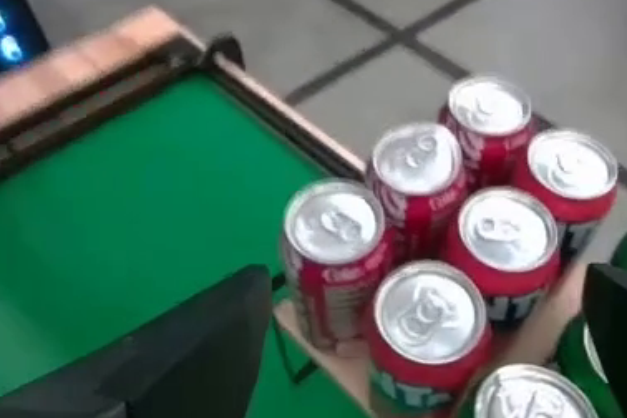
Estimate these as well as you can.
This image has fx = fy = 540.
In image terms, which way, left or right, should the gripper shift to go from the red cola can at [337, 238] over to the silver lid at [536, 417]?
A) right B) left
A
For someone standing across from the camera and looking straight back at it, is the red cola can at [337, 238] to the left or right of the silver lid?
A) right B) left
A
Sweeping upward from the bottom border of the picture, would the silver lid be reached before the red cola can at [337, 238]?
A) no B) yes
B
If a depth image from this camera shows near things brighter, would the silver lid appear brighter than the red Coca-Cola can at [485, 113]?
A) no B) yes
B
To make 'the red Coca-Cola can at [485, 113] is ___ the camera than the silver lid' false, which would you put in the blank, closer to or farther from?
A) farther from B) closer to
B
